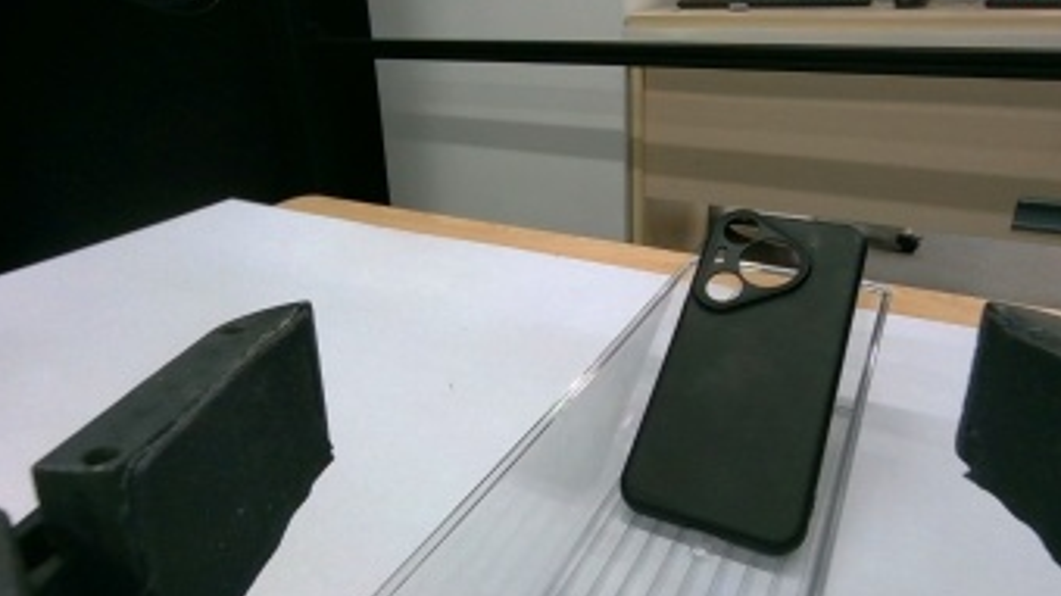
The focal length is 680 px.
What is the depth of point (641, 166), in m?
1.66
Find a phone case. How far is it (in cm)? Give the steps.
Position in the image: (747, 379)
Edges: (670, 344), (833, 397)
Size in the image = √((833 - 670)² + (397 - 344)²) = 171 px
True size ≈ 7.5 cm
Distance = focal length × true size / size in the image = 680 × 7.5 / 171 = 29.8 cm
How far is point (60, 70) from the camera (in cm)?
129.9
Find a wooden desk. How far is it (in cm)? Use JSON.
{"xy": [931, 129], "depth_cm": 132.7}
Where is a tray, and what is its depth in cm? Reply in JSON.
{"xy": [544, 566], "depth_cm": 25.2}
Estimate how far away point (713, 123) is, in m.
1.53
